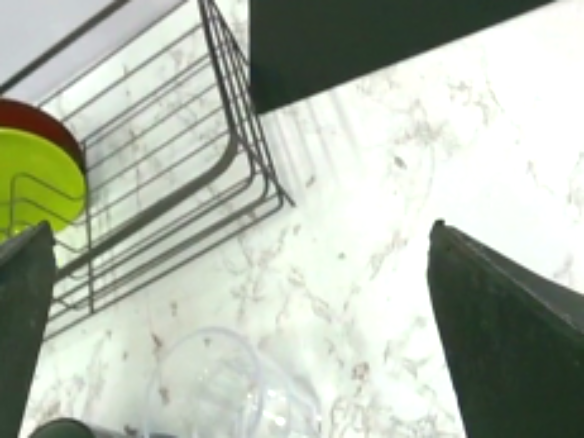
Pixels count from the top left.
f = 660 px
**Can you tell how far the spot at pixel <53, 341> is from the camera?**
The depth is 59.1 cm.

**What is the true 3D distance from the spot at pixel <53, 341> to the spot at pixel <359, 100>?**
Approximately 34.5 cm.

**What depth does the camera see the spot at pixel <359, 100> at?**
It's 53.1 cm away.

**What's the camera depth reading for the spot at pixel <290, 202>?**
The camera is 52.2 cm from the spot at pixel <290, 202>.

